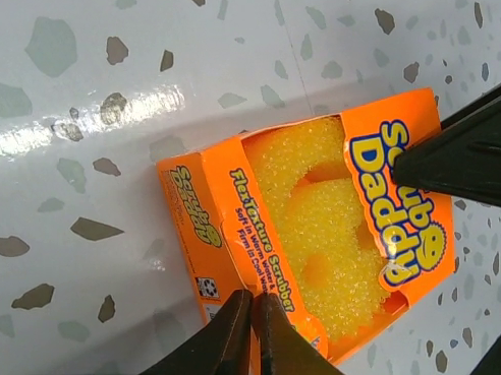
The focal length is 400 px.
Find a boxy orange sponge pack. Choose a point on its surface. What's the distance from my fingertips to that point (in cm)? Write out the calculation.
Where the fingertips would meet: at (255, 299), depth ≈ 14.8 cm
Boxy orange sponge pack: at (292, 210), depth ≈ 16.0 cm
Forward = object depth - fingertip depth = 16.0 - 14.8 = 1.2 cm
Right of the fingertips ≈ 1.4 cm
Down from the fingertips ≈ -3.4 cm
Straight-line distance = sqrt(forward^2 + right^2 + down^2) = sqrt(1.2^2 + 1.4^2 + (-3.4)^2) = 3.9 cm
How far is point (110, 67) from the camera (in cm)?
15.2
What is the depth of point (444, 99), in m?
0.29
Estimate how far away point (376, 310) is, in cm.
18.7
